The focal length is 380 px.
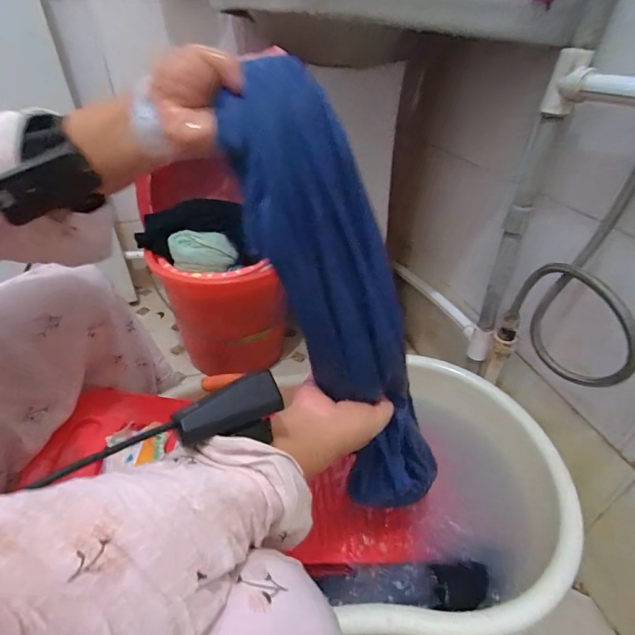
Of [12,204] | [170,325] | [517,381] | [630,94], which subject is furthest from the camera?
[170,325]

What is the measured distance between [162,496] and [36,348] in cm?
30.4

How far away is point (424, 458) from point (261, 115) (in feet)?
1.254

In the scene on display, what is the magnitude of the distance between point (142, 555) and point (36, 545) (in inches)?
1.68

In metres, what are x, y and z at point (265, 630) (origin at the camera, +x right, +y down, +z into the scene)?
(-0.026, 0.156, 0.189)

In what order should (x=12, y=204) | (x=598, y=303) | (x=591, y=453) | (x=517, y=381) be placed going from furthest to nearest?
(x=517, y=381), (x=591, y=453), (x=598, y=303), (x=12, y=204)

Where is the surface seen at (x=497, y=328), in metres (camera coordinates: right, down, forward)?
(0.307, 0.018, 0.646)

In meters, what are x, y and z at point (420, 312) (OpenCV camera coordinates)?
(0.247, -0.011, 0.911)

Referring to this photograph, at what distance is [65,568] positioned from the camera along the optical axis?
15.7cm

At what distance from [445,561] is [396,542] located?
0.221 feet

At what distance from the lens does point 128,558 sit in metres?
0.171

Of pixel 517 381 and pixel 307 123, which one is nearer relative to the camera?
pixel 307 123

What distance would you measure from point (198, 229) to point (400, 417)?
0.534 m

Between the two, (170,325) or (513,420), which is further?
(170,325)

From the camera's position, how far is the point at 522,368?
0.638 m

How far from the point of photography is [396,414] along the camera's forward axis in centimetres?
39.6

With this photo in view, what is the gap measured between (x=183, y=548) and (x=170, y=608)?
0.076 ft

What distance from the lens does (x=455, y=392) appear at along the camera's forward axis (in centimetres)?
65.7

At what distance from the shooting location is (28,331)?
1.309ft

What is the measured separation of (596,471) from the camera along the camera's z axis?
1.763 ft

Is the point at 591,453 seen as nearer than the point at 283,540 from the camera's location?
No

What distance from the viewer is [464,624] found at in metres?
0.385

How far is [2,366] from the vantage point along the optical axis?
377mm
